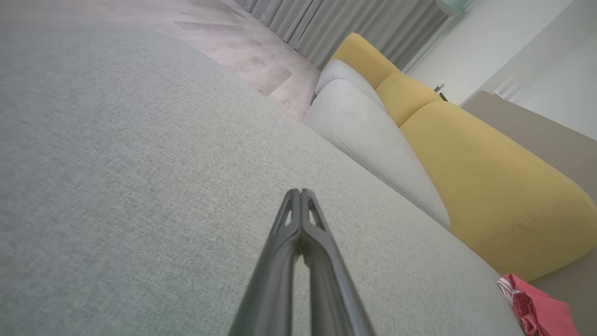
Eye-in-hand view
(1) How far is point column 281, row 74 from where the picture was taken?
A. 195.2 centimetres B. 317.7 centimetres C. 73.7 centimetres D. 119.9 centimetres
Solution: A. 195.2 centimetres
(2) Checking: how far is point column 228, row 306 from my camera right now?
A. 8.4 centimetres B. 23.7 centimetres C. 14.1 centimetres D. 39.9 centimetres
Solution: C. 14.1 centimetres
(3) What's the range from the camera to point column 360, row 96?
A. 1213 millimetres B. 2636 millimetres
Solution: A. 1213 millimetres
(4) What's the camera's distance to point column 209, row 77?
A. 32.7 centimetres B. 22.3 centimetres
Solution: A. 32.7 centimetres
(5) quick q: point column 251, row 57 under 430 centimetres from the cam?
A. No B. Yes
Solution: B. Yes
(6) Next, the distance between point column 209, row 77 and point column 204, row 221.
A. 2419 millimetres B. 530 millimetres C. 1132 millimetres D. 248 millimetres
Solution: D. 248 millimetres
